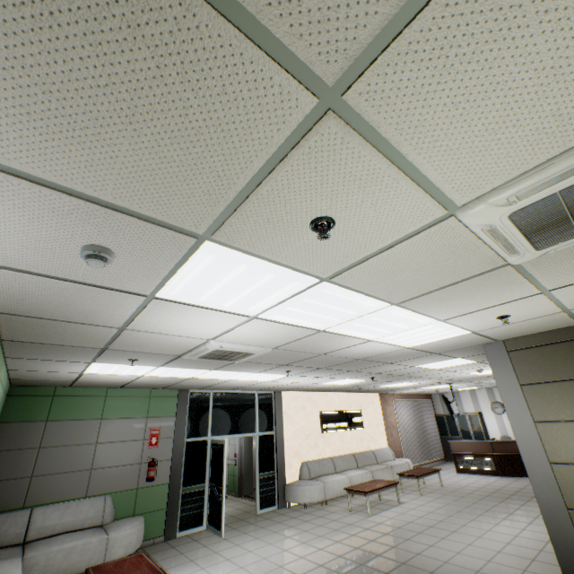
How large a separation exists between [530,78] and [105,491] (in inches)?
346

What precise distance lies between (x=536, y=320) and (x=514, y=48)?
3.90 m

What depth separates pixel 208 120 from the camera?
1028 millimetres

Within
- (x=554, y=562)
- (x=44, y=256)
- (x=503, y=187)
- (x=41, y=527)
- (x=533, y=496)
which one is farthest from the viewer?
(x=533, y=496)

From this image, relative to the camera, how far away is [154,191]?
1.32 meters

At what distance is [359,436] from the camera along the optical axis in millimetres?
11648

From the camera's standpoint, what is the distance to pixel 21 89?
90 cm

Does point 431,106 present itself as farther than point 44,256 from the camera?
No

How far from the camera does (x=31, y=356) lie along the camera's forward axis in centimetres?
387

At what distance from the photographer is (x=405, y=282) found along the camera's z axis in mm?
2387

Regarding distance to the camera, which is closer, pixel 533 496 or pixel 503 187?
pixel 503 187

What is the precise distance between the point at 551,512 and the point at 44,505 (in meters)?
8.50

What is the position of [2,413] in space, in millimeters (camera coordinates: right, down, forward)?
(-5662, 2506, 5707)

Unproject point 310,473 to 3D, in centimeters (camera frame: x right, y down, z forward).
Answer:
(77, 601, 927)

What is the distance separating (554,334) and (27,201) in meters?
5.86

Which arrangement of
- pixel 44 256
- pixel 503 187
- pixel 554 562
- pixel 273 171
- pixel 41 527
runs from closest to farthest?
pixel 273 171, pixel 503 187, pixel 44 256, pixel 554 562, pixel 41 527

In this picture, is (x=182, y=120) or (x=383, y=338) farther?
(x=383, y=338)

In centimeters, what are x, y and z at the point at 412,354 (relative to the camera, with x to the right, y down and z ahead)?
(230, 124, 527)

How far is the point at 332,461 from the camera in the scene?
10078mm

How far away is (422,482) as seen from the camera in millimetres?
10367

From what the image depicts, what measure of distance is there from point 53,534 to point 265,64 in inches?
320

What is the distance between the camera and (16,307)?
7.85ft

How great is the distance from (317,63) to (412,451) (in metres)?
16.0
